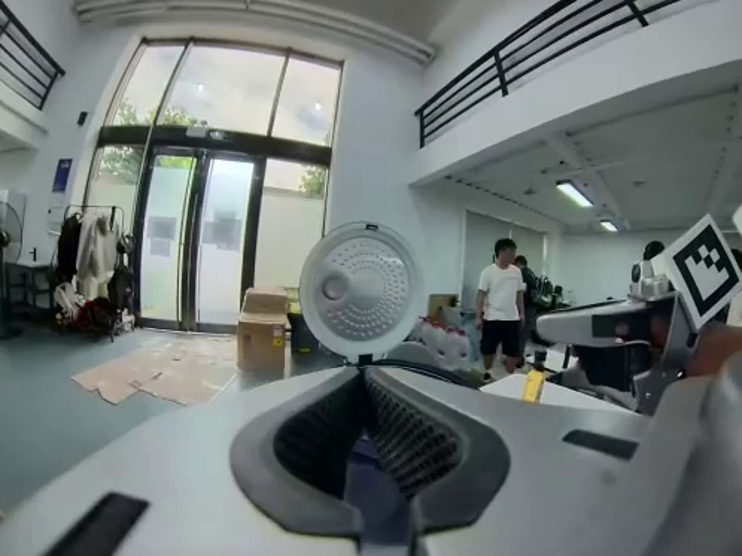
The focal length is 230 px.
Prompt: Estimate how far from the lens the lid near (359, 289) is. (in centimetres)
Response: 47.0

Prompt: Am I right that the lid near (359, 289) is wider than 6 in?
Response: yes

